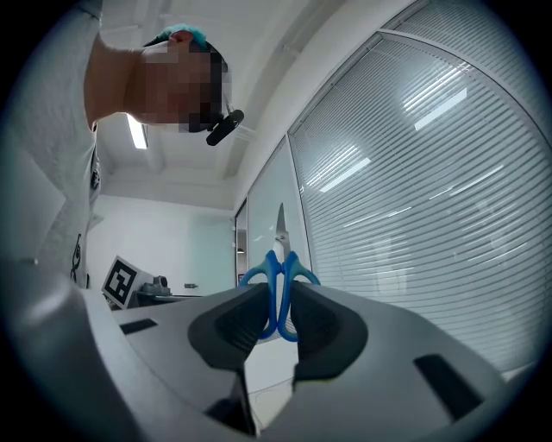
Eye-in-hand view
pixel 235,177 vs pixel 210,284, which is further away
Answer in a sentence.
When pixel 235,177 and pixel 210,284 are compared by camera distance, the farther is pixel 235,177.
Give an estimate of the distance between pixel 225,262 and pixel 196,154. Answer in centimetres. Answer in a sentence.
From pixel 225,262 to pixel 196,154 it is 226 centimeters.
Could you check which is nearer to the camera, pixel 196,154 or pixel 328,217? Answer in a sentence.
Comparing pixel 196,154 and pixel 328,217, the smaller distance from the camera belongs to pixel 328,217.
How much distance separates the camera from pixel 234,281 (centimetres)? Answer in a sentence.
Pixel 234,281 is at a depth of 214 centimeters.
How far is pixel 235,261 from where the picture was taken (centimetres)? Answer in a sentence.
Looking through the camera, pixel 235,261 is about 229 centimeters away.
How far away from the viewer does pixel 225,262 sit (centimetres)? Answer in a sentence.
The depth of pixel 225,262 is 220 centimeters.
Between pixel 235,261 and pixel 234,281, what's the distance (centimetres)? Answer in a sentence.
The distance of pixel 235,261 from pixel 234,281 is about 38 centimeters.
